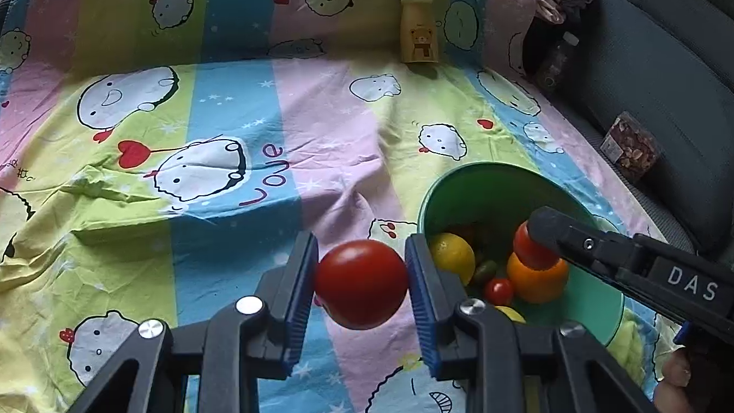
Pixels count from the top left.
Please work out how wide the tomato near (359,275) is. -> 0.031 metres
distance camera the small yellow bottle -> 0.548 metres
